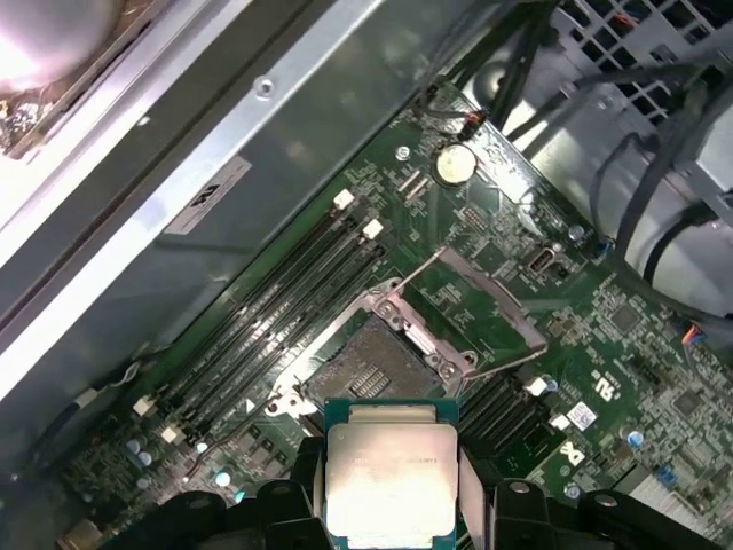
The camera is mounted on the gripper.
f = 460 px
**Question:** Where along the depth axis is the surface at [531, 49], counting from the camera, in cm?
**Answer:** 24.2

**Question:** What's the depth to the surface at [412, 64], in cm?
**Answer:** 19.2

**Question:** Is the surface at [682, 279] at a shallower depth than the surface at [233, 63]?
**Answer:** no

